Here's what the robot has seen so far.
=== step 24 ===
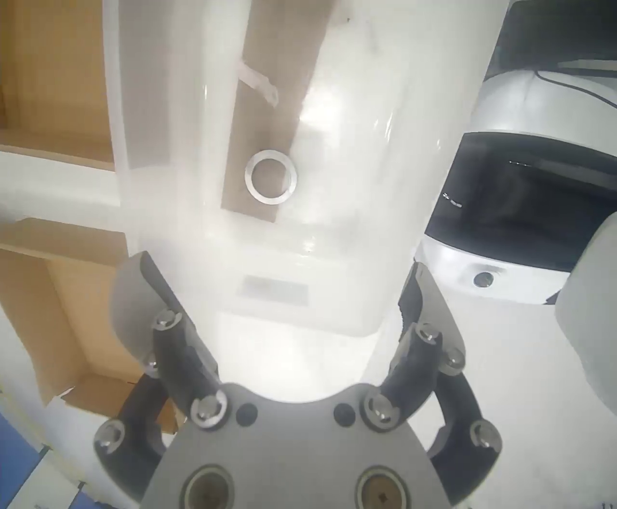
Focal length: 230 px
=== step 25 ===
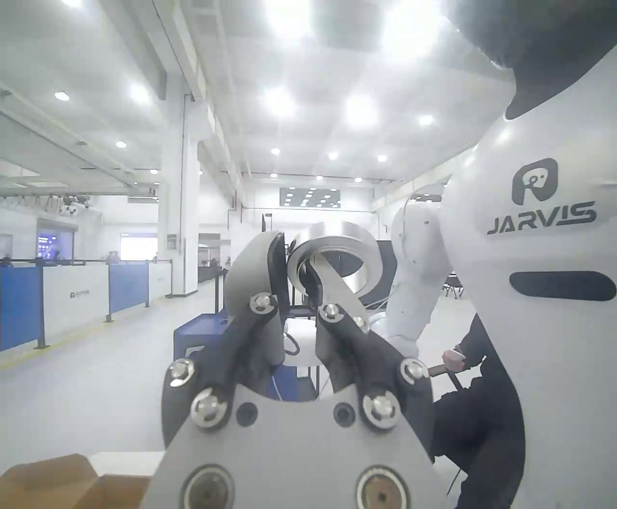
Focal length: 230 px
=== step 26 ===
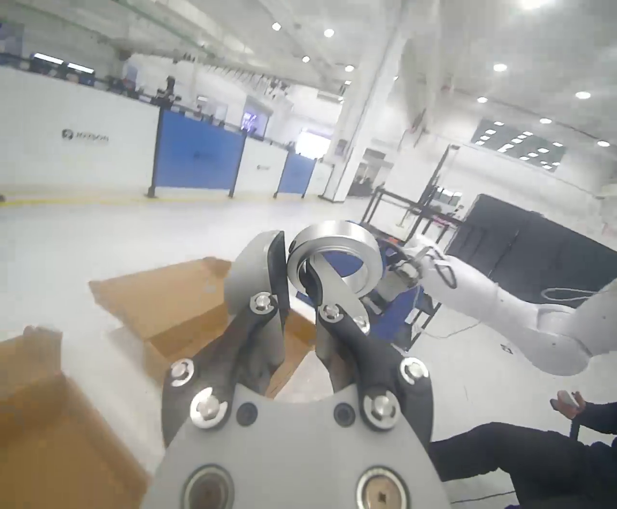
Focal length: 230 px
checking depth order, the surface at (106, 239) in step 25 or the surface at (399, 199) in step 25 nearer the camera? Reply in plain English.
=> The closer one is the surface at (106, 239) in step 25.
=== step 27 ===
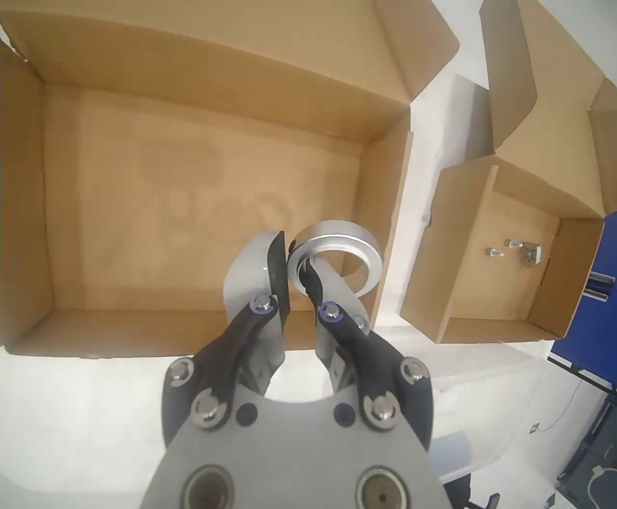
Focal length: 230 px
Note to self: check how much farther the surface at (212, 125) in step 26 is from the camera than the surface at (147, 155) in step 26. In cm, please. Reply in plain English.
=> Roughly 46 cm farther from the camera.
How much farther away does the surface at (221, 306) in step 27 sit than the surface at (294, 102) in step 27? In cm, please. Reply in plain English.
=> It's 5 cm deeper.
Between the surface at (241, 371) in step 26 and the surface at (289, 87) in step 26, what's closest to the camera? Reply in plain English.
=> the surface at (241, 371) in step 26
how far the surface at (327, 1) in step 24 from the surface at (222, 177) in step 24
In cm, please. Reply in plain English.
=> Approximately 17 cm.
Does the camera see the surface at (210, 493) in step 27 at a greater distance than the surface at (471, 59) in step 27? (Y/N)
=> N.
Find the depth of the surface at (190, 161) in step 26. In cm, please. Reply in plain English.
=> It's about 329 cm away.
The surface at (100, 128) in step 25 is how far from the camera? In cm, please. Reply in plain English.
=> It's about 454 cm away.
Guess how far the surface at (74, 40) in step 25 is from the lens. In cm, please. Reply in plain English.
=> It's roughly 286 cm from the lens.
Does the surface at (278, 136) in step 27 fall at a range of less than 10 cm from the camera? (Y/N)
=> N.
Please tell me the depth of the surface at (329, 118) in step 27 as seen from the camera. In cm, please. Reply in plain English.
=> About 22 cm.
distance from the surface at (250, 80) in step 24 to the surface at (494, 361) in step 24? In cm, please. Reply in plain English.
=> Looks like 159 cm.
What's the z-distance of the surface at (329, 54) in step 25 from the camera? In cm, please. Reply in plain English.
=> Somewhere near 389 cm.
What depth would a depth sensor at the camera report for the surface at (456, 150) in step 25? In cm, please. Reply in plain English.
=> I'd say 609 cm.
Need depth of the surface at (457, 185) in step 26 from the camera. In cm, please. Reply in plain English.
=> Roughly 594 cm from the viewpoint.
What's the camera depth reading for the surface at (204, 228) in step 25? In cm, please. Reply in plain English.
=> It's about 735 cm away.
